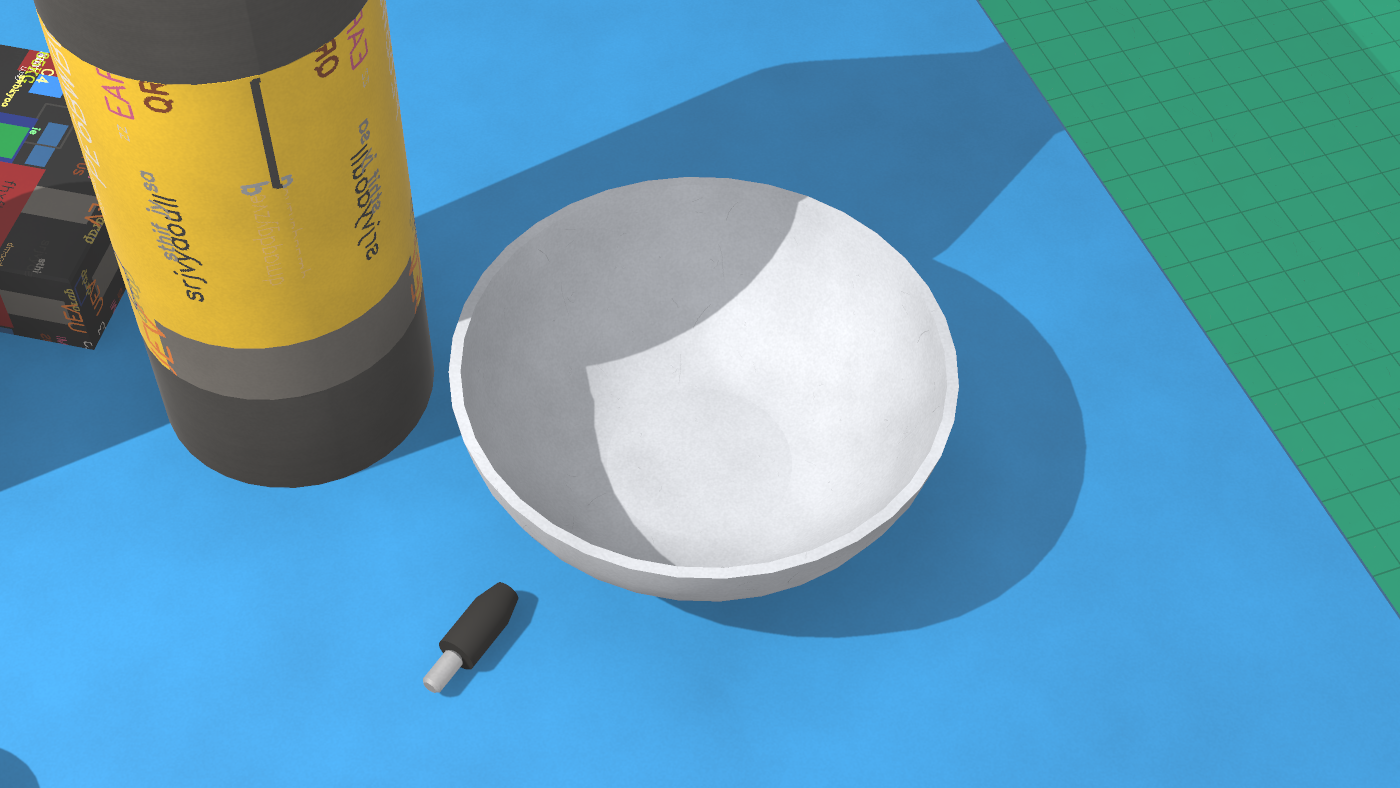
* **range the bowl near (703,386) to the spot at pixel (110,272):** 17.4 cm
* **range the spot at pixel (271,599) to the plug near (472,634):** 5.8 cm
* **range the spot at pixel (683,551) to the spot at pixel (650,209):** 9.7 cm
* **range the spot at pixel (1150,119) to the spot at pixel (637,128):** 134.8 cm
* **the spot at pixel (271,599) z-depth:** 50.2 cm
